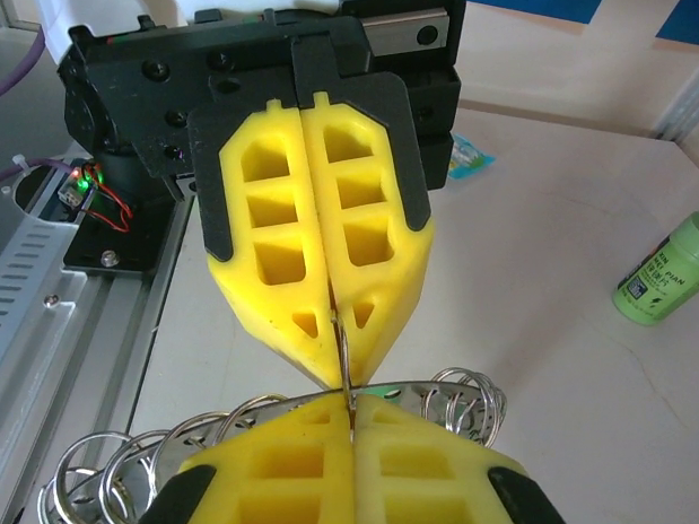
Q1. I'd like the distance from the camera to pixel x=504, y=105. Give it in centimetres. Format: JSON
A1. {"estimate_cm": 71.6}

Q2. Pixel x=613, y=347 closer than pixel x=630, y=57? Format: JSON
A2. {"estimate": true}

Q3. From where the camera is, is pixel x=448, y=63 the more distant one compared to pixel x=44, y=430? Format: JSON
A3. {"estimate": false}

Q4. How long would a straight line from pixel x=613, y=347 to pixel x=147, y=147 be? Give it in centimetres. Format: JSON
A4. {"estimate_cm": 41.9}

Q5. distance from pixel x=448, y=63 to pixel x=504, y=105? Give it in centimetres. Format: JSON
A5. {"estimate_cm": 65.0}

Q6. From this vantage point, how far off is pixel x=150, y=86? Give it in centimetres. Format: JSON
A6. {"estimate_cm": 11.3}

